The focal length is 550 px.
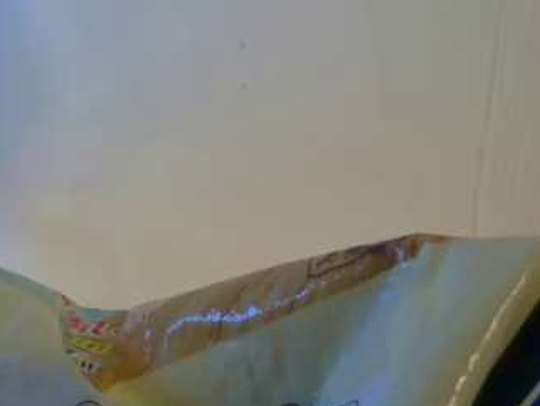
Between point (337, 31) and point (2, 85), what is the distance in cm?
10.5

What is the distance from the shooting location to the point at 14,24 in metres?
0.168

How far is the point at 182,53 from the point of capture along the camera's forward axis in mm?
173

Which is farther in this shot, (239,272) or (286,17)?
(239,272)

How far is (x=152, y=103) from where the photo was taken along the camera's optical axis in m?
0.182

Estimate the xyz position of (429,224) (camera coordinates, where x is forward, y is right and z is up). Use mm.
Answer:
(209, 63, -9)

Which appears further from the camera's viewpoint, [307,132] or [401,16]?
[307,132]

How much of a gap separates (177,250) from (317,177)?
6.1 centimetres

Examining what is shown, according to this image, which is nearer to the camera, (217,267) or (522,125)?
(522,125)

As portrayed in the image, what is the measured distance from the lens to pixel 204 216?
204 millimetres

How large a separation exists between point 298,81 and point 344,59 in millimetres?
16

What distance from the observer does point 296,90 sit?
7.09 inches

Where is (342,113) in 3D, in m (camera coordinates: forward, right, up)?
(0.184, 0.025, 0.030)

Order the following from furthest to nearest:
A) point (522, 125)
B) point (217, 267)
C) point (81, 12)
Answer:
point (217, 267)
point (522, 125)
point (81, 12)

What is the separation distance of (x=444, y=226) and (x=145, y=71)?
0.404 ft

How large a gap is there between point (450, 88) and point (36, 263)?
164mm

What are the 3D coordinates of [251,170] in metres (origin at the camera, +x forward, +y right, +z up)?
(0.195, -0.006, 0.011)

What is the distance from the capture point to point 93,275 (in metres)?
0.217

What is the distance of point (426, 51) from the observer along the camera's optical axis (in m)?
0.174

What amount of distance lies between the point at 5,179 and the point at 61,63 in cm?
4.8

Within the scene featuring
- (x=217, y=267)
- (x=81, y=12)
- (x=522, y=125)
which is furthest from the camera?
(x=217, y=267)

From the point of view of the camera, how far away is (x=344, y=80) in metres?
0.178

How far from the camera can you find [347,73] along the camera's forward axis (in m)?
0.177
